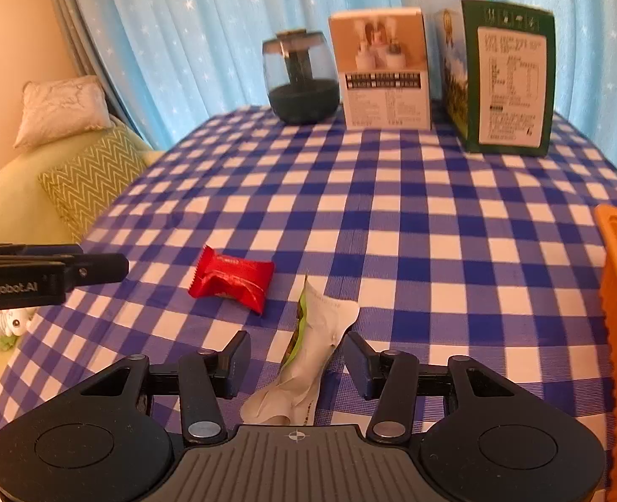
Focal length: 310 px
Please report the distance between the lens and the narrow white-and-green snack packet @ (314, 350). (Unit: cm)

Approximately 19.6 cm.

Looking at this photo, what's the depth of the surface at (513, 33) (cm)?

Approximately 24.0 cm.

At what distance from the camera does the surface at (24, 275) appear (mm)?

Approximately 94 mm.

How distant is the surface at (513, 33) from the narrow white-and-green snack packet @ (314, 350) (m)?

Approximately 0.395 m.

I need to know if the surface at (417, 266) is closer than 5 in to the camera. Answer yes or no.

No.

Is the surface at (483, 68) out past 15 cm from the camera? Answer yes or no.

Yes.

